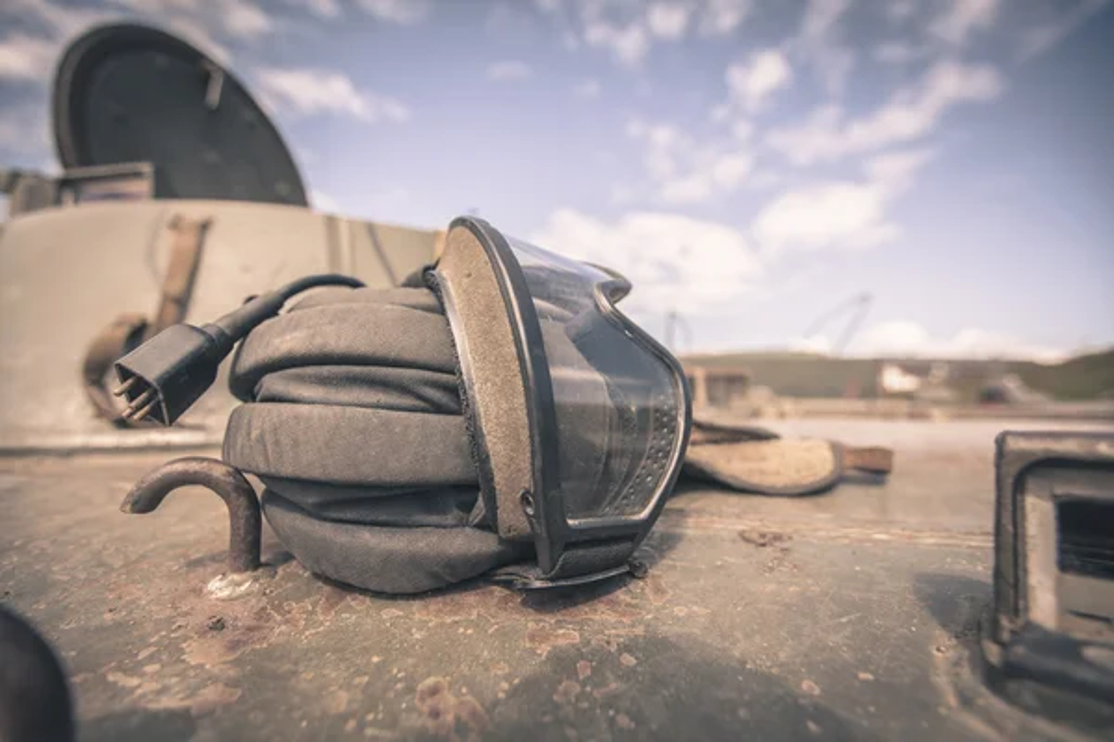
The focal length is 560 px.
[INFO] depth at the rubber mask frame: 10.3in.
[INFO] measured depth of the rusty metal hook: 12.7in.
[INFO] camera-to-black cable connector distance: 11.9in.
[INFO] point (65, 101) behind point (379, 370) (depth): 23.7in.
